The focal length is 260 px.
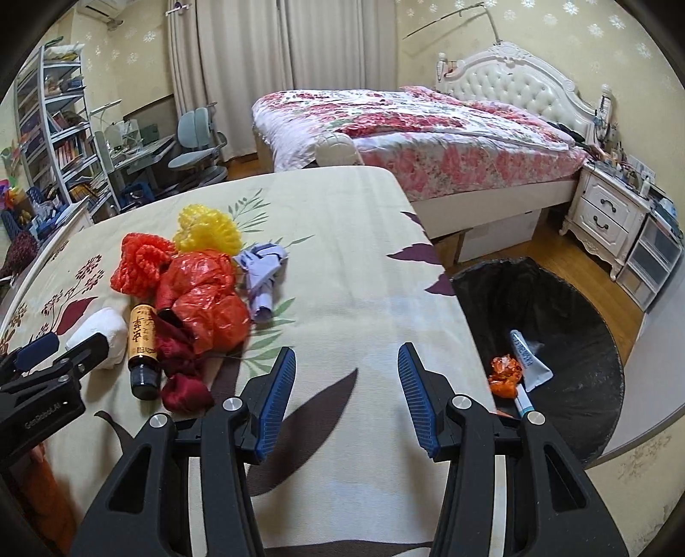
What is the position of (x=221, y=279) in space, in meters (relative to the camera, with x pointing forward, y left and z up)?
(0.152, 0.078, 0.006)

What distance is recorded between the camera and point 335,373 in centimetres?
14.1

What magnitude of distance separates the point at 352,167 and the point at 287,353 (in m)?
0.325

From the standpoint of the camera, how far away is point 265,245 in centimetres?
20.1

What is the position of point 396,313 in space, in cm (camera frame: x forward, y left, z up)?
(16.9, -3.3, -1.7)

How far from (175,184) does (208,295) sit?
2.775 m

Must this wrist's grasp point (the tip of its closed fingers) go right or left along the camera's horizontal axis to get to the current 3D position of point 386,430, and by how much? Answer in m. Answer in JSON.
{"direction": "right", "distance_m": 0.019}

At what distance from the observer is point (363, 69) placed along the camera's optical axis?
2.202 m

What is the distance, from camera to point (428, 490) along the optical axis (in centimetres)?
9.3

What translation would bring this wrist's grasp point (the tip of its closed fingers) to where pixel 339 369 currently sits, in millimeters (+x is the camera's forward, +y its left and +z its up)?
(13, 5, -9)

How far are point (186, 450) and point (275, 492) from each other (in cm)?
5.7

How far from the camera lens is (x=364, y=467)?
10.4 cm

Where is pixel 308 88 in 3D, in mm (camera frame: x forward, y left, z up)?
(2181, 402, 2110)

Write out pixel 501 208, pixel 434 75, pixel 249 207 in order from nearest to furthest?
pixel 249 207 < pixel 501 208 < pixel 434 75

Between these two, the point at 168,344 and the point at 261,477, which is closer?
the point at 261,477

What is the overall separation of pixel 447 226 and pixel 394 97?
1532 mm

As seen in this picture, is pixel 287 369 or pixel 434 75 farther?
pixel 434 75

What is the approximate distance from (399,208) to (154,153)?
7.060ft

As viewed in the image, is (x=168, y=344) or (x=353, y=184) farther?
(x=353, y=184)

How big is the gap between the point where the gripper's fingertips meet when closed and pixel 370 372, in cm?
2.0

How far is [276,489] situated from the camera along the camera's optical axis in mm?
94

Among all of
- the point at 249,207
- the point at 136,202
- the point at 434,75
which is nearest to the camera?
the point at 249,207

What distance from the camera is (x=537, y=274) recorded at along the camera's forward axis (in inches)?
11.30

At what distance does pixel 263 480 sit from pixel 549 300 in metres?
0.382

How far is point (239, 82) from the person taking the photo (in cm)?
185.7

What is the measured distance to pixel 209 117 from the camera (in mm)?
1744

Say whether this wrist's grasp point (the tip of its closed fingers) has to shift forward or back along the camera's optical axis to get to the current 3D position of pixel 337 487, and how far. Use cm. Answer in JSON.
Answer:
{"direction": "back", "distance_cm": 3.3}
